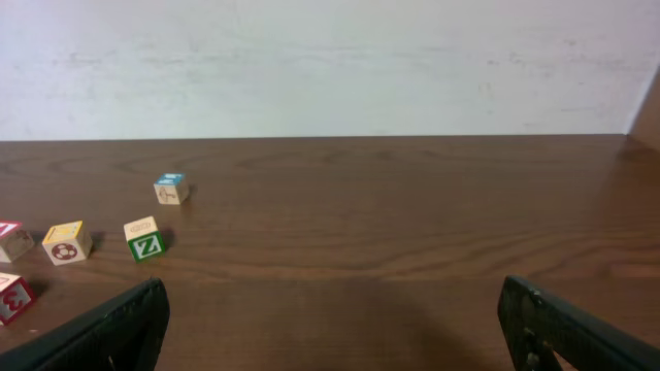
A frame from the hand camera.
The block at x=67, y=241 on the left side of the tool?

Yep.

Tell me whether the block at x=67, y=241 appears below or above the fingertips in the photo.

Above.

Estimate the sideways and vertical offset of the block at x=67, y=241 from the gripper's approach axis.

Left: 10.4 in, down: 4.8 in.

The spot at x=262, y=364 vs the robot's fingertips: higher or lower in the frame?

Lower.

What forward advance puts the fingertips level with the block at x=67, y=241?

8.1 in.

